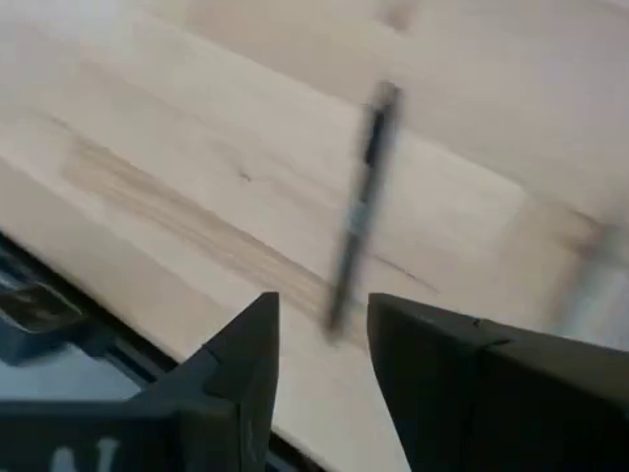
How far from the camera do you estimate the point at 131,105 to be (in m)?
0.270

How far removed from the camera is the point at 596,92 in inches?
8.12

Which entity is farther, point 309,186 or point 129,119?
point 129,119

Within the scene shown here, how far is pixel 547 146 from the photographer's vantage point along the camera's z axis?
0.694 ft

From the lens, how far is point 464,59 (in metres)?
0.220

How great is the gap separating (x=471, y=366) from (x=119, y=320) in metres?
0.262

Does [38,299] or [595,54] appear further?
[38,299]

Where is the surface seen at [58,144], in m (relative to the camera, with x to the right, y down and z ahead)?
(-0.181, -0.064, 0.287)

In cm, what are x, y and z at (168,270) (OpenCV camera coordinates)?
(-9.4, 2.2, 26.5)

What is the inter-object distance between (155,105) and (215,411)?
0.863 feet

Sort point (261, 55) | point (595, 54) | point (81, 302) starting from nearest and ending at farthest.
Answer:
point (595, 54)
point (261, 55)
point (81, 302)

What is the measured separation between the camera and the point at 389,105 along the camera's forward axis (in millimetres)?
230

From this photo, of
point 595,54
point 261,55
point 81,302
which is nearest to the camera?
point 595,54

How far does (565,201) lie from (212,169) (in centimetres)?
19.0

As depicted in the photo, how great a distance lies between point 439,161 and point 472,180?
0.019 m

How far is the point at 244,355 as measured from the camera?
0.068 m

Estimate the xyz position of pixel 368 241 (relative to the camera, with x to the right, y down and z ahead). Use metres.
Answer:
(0.029, 0.003, 0.233)

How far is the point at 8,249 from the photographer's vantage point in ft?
0.973

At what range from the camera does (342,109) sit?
23.6 cm

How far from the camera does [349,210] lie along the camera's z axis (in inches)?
9.27

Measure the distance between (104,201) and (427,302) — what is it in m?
0.216

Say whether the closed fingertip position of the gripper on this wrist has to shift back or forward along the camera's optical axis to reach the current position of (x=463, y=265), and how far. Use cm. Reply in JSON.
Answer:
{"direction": "forward", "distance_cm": 11.2}

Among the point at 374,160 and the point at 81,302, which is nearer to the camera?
the point at 374,160

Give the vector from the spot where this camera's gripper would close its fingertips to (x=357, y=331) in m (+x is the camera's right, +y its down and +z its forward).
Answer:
(0.020, 0.034, 0.125)

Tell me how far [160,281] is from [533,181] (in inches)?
8.67

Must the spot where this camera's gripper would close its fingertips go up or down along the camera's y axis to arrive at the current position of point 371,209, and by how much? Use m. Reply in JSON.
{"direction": "up", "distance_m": 0.033}

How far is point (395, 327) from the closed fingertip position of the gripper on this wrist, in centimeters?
2.3
